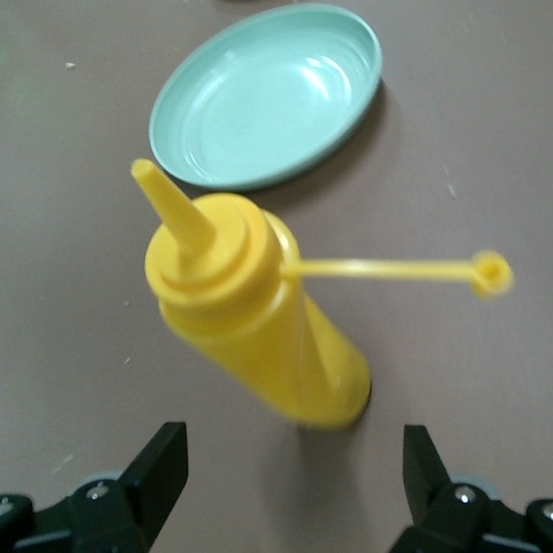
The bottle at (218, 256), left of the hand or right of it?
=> Left
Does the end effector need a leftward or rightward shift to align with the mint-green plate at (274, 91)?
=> Left
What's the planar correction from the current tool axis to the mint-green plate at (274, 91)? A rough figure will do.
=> Left 1 inch, up 8 inches
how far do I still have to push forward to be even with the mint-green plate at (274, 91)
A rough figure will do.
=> 9 inches
